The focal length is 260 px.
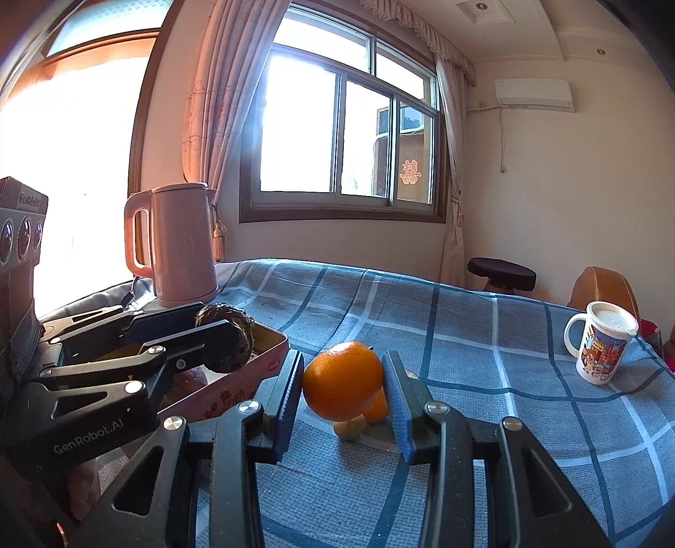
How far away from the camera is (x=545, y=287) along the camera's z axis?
1771 millimetres

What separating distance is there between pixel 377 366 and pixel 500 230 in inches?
98.37

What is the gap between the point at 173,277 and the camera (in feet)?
1.321

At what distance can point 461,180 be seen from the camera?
206.9cm

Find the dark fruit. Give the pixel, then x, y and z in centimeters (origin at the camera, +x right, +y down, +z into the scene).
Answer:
(244, 331), at (-5.5, 2.3, 14.0)

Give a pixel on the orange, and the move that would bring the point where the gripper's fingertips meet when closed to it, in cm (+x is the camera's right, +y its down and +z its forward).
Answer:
(342, 386), offset (0.0, 0.3, -2.7)

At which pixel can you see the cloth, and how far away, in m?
(464,337), 0.345 m

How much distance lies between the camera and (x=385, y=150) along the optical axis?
1709 mm

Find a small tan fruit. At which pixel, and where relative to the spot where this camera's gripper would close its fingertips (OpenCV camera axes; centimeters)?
(350, 428), offset (0.7, 7.2, 5.4)

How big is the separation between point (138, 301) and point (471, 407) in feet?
1.926

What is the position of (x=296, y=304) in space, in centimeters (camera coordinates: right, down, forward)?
(-7.2, 2.4, 42.7)

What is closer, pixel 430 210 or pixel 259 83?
pixel 259 83

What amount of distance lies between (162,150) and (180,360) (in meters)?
1.178

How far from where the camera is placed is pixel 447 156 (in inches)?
78.00

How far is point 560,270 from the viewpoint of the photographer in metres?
1.628

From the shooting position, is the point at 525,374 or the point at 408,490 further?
the point at 525,374

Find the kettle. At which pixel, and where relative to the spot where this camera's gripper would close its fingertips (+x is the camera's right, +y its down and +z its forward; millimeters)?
(177, 245), offset (-293, -117, 264)

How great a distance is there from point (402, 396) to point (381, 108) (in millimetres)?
2045

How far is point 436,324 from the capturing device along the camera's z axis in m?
0.368

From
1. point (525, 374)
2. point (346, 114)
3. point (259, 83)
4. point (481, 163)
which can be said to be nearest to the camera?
point (525, 374)

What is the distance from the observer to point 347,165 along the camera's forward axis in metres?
1.543

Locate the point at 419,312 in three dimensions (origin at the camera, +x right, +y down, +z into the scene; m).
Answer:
(0.122, 0.034, 0.388)

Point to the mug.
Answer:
[601, 344]
